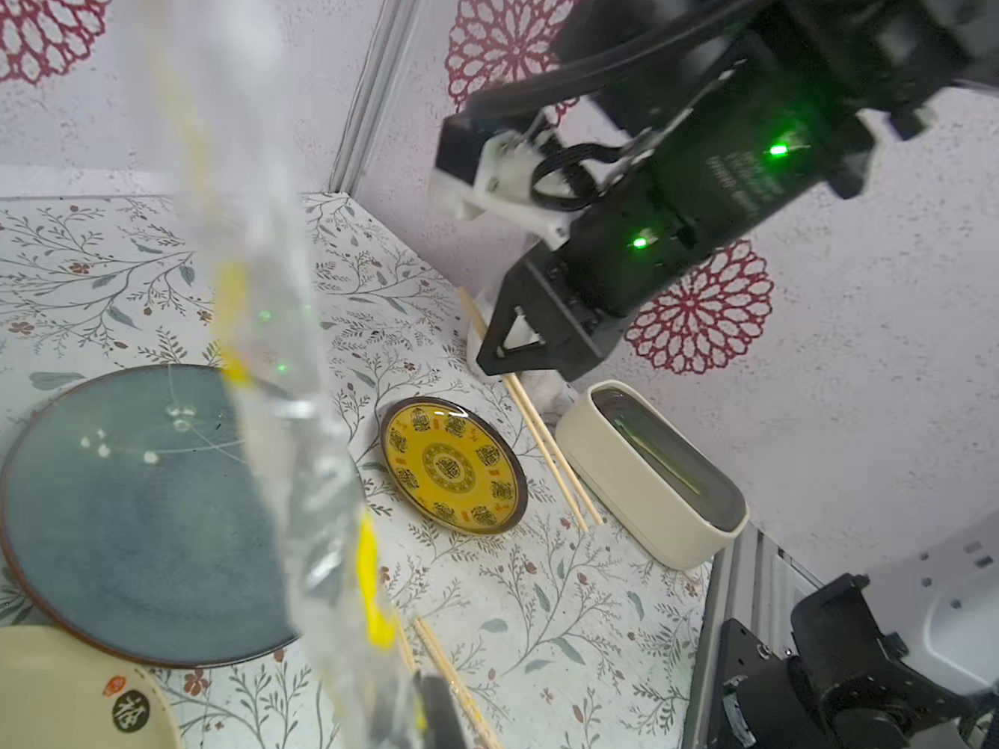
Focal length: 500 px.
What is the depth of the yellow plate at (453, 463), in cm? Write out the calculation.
Physical size ≈ 14.9 cm
Opposite edges: (384, 418), (522, 515)
Size in pixels = √((522 - 384)² + (515 - 418)²) = 169 px
Depth = focal length × physical size / size in pixels = 500 × 14.9 / 169 = 44.1 cm
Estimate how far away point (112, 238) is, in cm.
46.6
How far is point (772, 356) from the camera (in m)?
0.599
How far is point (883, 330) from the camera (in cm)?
53.6
